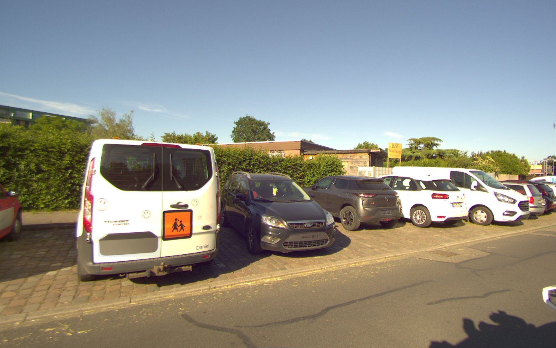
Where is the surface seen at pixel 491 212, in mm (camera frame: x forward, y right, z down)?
(9467, 7019, 1154)

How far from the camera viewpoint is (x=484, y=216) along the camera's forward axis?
9998 millimetres

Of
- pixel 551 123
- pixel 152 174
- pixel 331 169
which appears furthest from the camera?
pixel 551 123

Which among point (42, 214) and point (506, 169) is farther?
point (506, 169)

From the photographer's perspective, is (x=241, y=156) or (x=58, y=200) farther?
(x=241, y=156)

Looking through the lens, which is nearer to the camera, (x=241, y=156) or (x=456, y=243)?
(x=456, y=243)

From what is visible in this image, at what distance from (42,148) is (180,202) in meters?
7.91

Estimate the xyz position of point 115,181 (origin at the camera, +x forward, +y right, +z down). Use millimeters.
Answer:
(3571, -2058, 71)

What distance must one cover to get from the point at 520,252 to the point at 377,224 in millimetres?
3627

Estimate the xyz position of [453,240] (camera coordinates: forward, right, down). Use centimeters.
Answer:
(755, 458, 163)

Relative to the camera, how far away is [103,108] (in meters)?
56.2

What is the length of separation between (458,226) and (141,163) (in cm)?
960

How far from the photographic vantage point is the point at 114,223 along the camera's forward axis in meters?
3.53

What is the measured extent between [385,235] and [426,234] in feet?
4.35

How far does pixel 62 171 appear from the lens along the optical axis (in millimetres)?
9209

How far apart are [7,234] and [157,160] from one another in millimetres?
4509

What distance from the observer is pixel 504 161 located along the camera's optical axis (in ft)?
95.6

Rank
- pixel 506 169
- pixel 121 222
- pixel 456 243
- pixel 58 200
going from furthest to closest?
pixel 506 169 → pixel 58 200 → pixel 456 243 → pixel 121 222

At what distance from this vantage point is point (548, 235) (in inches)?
328

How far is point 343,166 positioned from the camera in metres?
18.2

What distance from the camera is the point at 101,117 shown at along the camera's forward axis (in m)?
54.9

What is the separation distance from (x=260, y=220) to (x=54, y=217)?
6908 mm

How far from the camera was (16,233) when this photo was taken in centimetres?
625
